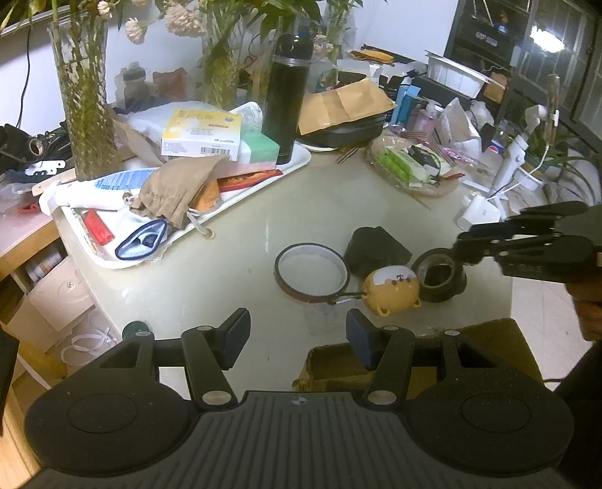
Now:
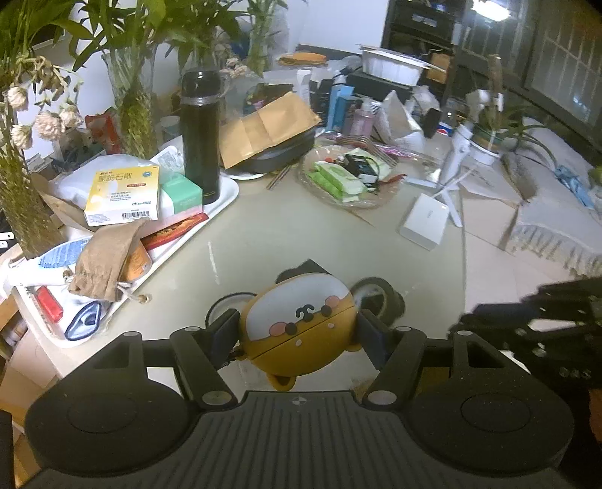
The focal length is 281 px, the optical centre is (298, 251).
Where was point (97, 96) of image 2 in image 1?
[168, 55]
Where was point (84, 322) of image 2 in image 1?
[141, 241]
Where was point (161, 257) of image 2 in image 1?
[231, 199]
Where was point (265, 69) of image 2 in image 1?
[338, 57]
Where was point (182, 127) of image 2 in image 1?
[269, 84]
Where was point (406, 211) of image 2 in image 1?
[462, 207]
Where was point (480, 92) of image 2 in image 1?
[538, 107]
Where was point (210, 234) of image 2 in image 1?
[280, 190]
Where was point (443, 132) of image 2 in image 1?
[493, 150]
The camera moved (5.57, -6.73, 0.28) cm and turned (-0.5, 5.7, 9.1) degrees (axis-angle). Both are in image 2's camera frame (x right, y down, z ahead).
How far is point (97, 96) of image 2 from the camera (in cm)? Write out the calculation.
Same point in image 1: (168, 55)
Lens distortion: too large to triangulate
Depth by eye ≈ 60.1 cm
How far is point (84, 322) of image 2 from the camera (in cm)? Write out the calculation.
Same point in image 1: (141, 241)
Lens distortion: too large to triangulate
Depth by eye ≈ 24.6 cm
